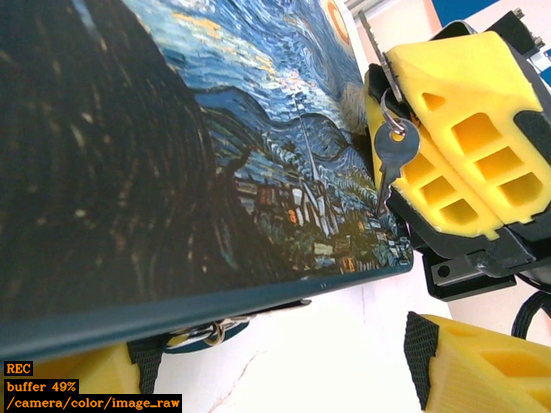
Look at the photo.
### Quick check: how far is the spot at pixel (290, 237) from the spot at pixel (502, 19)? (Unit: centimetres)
17.2 cm

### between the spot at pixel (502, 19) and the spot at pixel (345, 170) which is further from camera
the spot at pixel (502, 19)

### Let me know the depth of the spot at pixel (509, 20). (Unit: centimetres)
15.9 cm

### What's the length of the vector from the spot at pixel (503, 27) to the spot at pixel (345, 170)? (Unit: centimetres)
13.4 cm

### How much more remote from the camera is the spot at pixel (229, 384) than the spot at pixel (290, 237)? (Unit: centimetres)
6.9 cm

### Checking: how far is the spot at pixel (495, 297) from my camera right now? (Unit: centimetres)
51.1 cm

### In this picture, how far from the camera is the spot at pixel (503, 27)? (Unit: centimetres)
16.1 cm

